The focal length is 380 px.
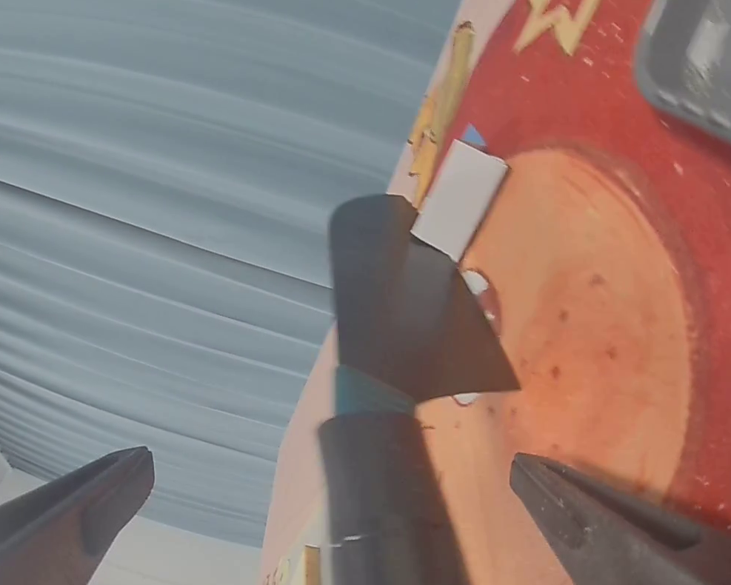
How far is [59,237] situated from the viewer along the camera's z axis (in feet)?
3.350

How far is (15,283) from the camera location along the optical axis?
1.160m

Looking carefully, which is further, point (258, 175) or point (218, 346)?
point (218, 346)

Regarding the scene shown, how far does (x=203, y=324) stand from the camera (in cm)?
126.9

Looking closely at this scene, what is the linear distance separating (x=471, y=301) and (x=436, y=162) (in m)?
0.155

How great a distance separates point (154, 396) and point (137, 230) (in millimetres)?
904

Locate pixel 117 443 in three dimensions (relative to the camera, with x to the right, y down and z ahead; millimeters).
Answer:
(-1410, 898, 1888)

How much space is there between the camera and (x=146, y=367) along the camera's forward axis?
1437 millimetres

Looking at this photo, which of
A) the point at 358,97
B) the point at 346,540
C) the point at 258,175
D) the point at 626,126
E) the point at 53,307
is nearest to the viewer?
the point at 346,540

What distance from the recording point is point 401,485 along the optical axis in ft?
0.266

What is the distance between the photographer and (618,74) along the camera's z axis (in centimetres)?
10.7

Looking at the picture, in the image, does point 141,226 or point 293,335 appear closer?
point 141,226

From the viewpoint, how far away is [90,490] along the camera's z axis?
2.61 inches

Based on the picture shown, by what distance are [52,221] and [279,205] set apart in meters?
0.765

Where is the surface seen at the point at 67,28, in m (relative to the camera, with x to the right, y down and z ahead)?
(-0.720, -0.641, 0.648)

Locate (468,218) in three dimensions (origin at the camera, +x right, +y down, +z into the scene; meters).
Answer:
(0.051, -0.036, 0.186)

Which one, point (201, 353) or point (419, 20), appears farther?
point (201, 353)

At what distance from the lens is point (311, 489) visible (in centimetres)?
38.6

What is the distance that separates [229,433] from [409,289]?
1.828m

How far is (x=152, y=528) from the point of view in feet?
8.986

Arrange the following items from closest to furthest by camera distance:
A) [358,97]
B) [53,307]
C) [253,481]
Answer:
1. [358,97]
2. [53,307]
3. [253,481]

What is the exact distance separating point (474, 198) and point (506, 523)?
13.8 cm

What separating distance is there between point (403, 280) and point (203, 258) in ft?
3.389
